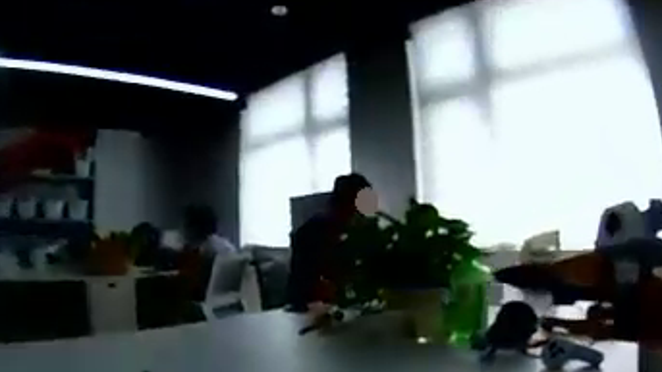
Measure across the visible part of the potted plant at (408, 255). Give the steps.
True size: about 28.6 cm
Edges: (387, 307), (429, 205)
Size in the image = sqrt((429 - 387)^2 + (307 - 205)^2) = 110 px
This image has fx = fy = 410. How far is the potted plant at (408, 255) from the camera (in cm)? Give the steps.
Depth = focal length * true size / size in the image = 410 * 28.6 / 110 = 106.6 cm
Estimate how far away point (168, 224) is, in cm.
527.2
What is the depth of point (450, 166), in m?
2.807
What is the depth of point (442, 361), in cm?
78.1
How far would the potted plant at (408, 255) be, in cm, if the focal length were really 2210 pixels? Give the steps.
Depth = focal length * true size / size in the image = 2210 * 28.6 / 110 = 574.6 cm
